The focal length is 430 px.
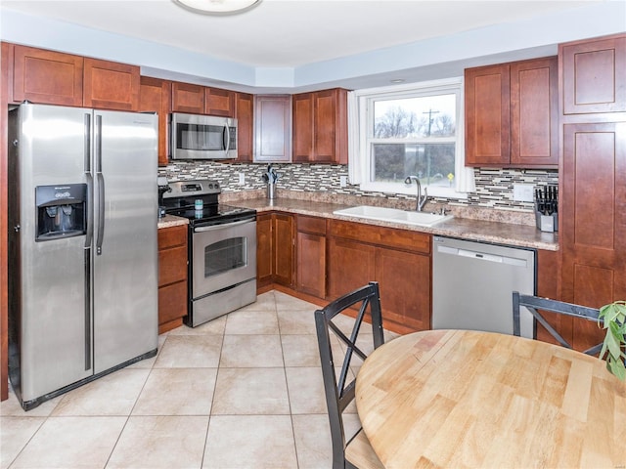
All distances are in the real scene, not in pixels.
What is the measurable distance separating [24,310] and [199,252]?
1.33m

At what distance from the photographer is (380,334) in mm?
1770

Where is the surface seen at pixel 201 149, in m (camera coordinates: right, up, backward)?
(-1.01, 0.77, -3.85)

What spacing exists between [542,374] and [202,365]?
2.17 m

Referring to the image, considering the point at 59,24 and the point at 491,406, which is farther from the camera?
the point at 59,24

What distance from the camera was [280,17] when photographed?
8.60ft

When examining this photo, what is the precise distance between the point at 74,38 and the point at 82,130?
0.77m

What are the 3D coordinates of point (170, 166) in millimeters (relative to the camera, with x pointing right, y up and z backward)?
(-1342, 641, -4035)

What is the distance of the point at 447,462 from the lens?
95 cm

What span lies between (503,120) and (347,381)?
81.6 inches

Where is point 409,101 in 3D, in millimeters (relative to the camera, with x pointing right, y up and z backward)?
(884, 1225, -3928)

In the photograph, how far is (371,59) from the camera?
340 centimetres

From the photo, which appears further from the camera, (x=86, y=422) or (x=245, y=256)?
(x=245, y=256)

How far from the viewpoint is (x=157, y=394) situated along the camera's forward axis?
2.53 meters

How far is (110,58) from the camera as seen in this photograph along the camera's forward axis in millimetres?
2898

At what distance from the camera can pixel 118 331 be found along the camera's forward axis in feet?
9.01

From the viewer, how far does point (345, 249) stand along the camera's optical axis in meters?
3.71

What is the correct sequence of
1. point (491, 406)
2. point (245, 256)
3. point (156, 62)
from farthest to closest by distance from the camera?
point (245, 256) → point (156, 62) → point (491, 406)

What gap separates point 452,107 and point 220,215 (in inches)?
85.7

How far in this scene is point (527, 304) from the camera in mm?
1752

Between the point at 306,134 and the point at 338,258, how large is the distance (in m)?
1.36

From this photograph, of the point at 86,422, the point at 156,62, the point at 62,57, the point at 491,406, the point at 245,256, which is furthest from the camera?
the point at 245,256
